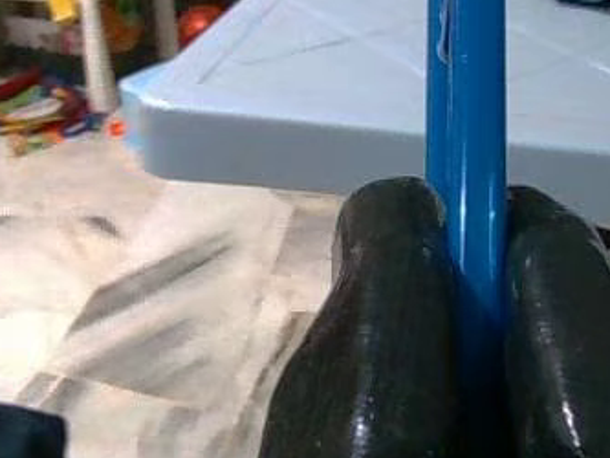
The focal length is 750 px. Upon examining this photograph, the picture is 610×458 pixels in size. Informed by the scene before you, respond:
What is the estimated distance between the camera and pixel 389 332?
64 mm

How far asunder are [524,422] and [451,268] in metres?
0.019

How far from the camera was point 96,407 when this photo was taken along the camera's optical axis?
3.877 feet

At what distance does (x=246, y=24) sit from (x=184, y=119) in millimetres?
138

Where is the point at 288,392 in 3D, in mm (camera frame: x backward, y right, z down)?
(-67, -1, 14)

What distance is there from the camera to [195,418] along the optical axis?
3.783 ft

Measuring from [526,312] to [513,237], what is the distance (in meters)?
0.012

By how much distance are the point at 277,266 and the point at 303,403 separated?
1391 millimetres

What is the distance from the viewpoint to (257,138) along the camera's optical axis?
0.380 m

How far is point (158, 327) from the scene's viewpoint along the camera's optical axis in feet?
4.348

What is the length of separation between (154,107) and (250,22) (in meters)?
0.141

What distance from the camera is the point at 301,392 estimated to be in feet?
0.213

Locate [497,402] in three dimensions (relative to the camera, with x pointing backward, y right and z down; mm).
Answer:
(-71, 19, 17)

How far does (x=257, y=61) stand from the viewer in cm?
43.4

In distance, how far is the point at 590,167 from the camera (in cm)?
34.4

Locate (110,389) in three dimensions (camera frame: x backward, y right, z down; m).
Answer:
(-1.212, -0.292, 0.243)

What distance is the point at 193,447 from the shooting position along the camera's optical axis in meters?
1.109

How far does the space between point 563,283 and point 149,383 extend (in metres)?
1.203
